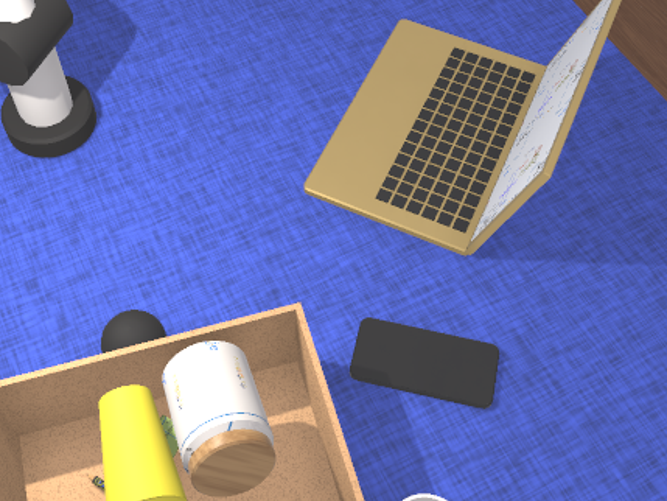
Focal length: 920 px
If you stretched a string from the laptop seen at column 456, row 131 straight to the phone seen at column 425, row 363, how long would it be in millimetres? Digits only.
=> 308
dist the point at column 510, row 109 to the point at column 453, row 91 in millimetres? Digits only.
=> 75
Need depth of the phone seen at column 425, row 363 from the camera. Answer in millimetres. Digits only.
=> 965
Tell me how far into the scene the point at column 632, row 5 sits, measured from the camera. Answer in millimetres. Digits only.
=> 2583
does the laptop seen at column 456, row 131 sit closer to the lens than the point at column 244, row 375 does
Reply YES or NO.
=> NO
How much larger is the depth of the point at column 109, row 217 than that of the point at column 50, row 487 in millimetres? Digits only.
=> 164
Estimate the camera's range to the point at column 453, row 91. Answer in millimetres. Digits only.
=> 1151
